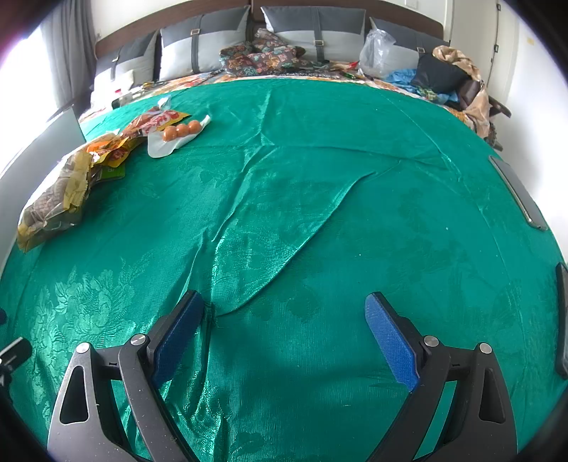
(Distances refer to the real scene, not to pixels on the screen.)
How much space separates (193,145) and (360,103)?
0.940 feet

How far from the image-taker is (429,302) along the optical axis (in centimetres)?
10.9

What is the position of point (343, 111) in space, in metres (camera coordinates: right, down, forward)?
(0.093, -0.185, 0.282)

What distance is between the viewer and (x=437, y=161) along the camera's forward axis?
20.8 cm

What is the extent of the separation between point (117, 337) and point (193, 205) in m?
0.113

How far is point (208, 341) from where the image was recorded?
3.96 inches

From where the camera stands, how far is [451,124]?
12.52 inches

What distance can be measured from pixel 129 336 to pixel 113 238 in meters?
0.087

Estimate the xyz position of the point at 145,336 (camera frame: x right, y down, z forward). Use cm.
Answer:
(-5.4, 4.0, 6.8)

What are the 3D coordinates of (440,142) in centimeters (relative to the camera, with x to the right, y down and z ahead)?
(24.3, -14.1, 24.6)

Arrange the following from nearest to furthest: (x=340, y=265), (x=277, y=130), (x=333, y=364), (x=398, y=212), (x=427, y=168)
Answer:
1. (x=333, y=364)
2. (x=340, y=265)
3. (x=398, y=212)
4. (x=427, y=168)
5. (x=277, y=130)

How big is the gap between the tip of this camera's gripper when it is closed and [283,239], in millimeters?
35

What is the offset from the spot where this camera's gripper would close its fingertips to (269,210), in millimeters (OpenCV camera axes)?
(-9, -54, 27)

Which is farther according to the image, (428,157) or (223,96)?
(223,96)

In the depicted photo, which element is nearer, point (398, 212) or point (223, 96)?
point (398, 212)

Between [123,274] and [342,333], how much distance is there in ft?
0.479

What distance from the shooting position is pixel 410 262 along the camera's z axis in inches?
4.99

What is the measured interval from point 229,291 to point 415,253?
12.4cm

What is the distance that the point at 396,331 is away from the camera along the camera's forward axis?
0.075 m

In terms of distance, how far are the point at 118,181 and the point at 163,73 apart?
127.2 cm

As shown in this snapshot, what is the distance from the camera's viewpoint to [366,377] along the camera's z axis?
3.44 inches

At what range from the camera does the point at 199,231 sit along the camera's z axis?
145 mm

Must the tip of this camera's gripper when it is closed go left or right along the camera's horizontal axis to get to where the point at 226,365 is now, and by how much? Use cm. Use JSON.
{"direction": "left", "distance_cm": 2.8}

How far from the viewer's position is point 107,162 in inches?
7.33

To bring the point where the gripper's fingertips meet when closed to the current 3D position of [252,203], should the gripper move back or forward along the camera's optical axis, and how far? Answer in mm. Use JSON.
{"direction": "forward", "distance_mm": 31}

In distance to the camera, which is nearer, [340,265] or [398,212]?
[340,265]

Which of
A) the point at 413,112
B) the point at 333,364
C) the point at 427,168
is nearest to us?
the point at 333,364
